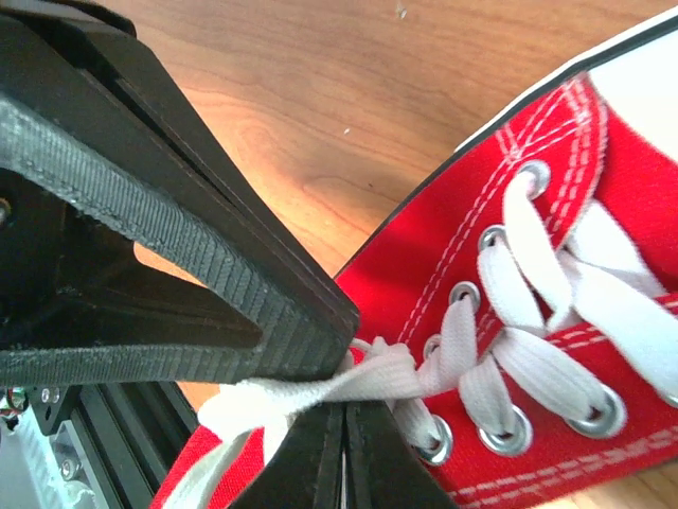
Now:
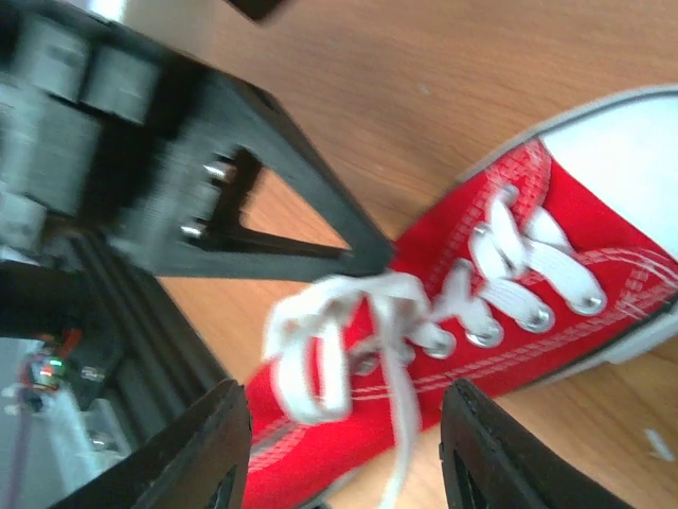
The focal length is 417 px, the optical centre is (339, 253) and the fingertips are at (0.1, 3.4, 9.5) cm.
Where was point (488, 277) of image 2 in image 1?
[508, 319]
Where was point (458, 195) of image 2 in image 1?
[454, 176]
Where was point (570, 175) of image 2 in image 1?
[644, 141]
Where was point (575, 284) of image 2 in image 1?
[663, 354]
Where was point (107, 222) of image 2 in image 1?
out of view
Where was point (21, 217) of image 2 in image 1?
out of view
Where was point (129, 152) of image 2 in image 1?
out of view
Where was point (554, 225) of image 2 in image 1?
[620, 233]
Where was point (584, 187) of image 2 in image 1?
[670, 163]
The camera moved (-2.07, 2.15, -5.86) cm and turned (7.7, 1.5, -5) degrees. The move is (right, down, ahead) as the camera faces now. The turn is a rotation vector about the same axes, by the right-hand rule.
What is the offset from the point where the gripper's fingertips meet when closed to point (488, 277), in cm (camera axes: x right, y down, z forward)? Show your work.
In image 1: (508, 319)
Lens distortion: small
With the camera's turn undone = (508, 319) rotated by (-7.7, -1.5, 5) degrees = (492, 392)
Disparity in y = 392 - 277 = 115 px
Pixels from centre = 392 - 253 = 139 px
Depth = (focal length · move down - pixels from centre · move ahead) / disparity = (417 · 2.15 - 139 · (-5.86)) / 115 = (896.55 - (-814.54)) / 115 = 1711.09 / 115 = 14.9 cm
Right of the camera = (x - centre x) · depth / focal length = (488 - 339) · 14.9 / 417 = 5.3 cm
Down from the camera = (y - centre y) · depth / focal length = (277 - 253) · 14.9 / 417 = 0.9 cm
From the fingertips = (right, down, depth) - fingertips = (5.3, 0.9, 14.9) - (0.1, 3.4, 9.5) = (5.2, -2.5, 5.4) cm
If I closed now, would that point be between the fingertips? no
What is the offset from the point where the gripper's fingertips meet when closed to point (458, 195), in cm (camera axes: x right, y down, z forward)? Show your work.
In image 1: (454, 176)
Lens distortion: small
With the camera's turn undone = (454, 176) rotated by (-7.7, -1.5, 5) degrees = (445, 243)
Disparity in y = 243 - 195 = 48 px
Pixels from centre = 243 - 253 = -10 px
Depth = (focal length · move down - pixels from centre · move ahead) / disparity = (417 · 2.15 - (-10) · (-5.86)) / 48 = (896.55 - 58.6) / 48 = 837.95 / 48 = 17.5 cm
Right of the camera = (x - centre x) · depth / focal length = (458 - 339) · 17.5 / 417 = 5.0 cm
Down from the camera = (y - centre y) · depth / focal length = (195 - 253) · 17.5 / 417 = -2.4 cm
From the fingertips = (right, down, depth) - fingertips = (5.0, -2.4, 17.5) - (0.1, 3.4, 9.5) = (4.9, -5.8, 8.0) cm
If I closed now, would that point be between the fingertips? no
